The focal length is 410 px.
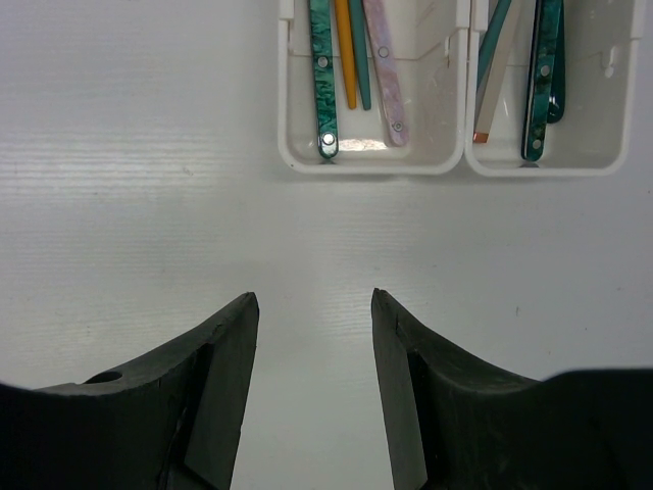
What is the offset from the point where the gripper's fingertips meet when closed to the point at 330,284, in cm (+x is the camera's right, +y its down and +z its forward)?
(0.6, 0.6, 12.9)

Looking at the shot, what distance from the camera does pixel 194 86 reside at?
24.7 cm

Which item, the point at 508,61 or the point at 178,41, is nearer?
the point at 178,41

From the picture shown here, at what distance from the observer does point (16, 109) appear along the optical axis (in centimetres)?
23.6

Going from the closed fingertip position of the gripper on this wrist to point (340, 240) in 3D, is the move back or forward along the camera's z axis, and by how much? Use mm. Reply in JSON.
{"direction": "forward", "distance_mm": 125}

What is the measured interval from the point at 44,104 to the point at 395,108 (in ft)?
0.695

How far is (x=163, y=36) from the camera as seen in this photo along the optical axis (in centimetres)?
24.0

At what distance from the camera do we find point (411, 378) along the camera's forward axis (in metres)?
0.079

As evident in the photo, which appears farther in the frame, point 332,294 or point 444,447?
point 332,294

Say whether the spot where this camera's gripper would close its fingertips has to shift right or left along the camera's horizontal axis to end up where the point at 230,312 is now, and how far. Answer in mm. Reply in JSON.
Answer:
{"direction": "left", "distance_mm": 24}

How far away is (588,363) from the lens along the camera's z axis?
31.5 centimetres

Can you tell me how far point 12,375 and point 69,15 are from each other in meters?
0.227

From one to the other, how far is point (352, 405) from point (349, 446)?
33 millimetres

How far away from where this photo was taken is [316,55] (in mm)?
242

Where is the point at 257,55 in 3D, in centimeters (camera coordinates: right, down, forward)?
(-4.4, -11.9, 24.8)

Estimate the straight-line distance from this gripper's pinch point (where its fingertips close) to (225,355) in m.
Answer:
0.053

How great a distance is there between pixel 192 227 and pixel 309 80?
0.119 meters

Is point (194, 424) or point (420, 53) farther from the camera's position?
point (420, 53)

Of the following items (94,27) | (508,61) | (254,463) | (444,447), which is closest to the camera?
(444,447)

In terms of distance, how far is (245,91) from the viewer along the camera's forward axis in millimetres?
251

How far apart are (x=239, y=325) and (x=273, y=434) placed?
8.18 inches

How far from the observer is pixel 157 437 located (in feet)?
0.203

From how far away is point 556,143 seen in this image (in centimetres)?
27.2

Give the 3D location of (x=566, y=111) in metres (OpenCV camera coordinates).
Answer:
(0.156, -0.089, 0.262)

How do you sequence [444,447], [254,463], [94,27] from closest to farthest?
1. [444,447]
2. [94,27]
3. [254,463]

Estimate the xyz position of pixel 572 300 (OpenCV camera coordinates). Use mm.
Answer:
(186, 40, 304)

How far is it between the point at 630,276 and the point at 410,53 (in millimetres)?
237
